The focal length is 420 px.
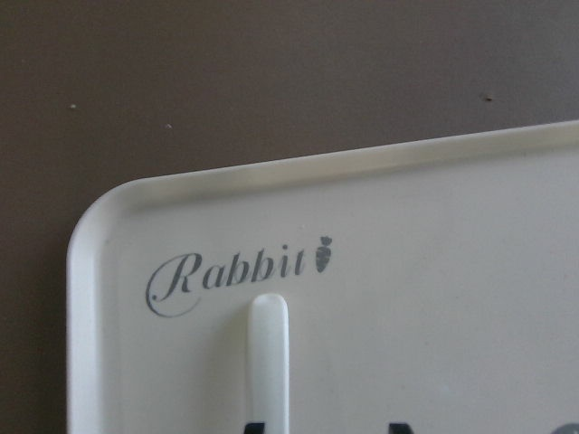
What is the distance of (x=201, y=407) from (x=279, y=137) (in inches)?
5.20

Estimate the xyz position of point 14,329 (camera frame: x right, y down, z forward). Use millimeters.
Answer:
(-123, 51, 186)

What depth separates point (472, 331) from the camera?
0.187 m

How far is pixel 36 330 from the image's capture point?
18.6 cm

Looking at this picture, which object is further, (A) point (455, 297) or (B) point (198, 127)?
(B) point (198, 127)

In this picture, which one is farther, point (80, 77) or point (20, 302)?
point (80, 77)

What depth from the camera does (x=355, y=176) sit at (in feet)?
0.681

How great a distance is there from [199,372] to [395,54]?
0.637 feet

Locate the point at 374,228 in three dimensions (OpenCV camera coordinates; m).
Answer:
(0.040, 0.006, 0.201)

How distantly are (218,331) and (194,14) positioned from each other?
17.8cm

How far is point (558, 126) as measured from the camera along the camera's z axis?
211 millimetres

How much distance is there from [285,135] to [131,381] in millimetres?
136

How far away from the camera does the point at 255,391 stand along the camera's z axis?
0.584 ft

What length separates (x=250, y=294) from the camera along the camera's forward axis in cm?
19.0

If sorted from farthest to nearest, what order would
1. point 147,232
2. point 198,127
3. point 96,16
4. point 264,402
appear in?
1. point 96,16
2. point 198,127
3. point 147,232
4. point 264,402

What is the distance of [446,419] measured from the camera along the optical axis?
0.176 metres

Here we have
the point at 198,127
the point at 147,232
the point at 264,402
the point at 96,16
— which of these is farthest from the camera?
the point at 96,16

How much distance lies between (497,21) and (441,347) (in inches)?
7.47

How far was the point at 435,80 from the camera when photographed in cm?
23.0

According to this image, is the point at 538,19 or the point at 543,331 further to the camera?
the point at 538,19

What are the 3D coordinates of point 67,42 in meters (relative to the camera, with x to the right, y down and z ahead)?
(-0.125, -0.097, 0.233)

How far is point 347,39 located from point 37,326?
21.5cm

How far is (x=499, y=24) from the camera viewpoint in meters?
0.243
